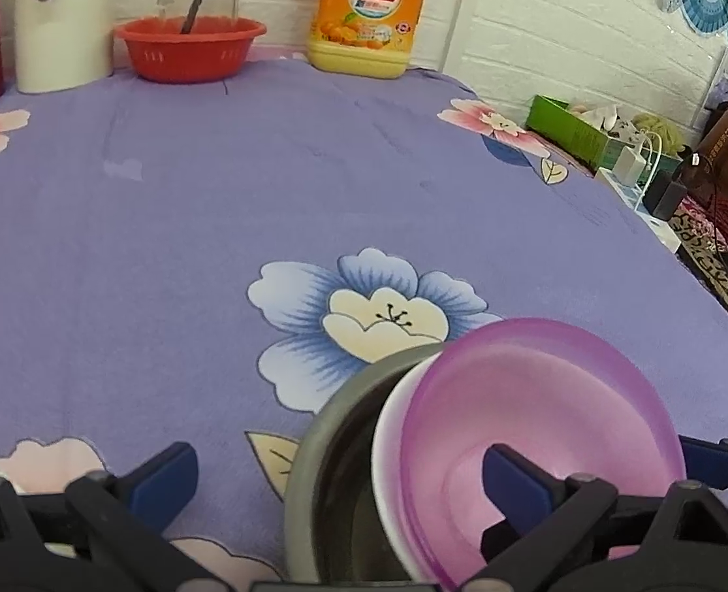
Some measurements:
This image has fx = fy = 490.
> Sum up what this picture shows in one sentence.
Dark gripper fingers are at a pink bowl nested with a white one in a grey bowl on a purple floral cloth, with a red basin, a yellow and orange bottle and a white container near a white brick wall behind.
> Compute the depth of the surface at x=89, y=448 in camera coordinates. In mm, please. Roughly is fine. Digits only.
159
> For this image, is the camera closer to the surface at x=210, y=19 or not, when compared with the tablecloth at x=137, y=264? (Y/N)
N
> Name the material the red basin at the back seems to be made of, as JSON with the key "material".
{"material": "plastic"}
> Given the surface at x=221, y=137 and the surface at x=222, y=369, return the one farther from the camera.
surface at x=221, y=137
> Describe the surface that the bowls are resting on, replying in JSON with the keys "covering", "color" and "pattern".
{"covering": "cloth", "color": "purple", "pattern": "large flowers"}
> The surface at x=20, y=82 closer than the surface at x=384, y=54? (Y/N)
Y
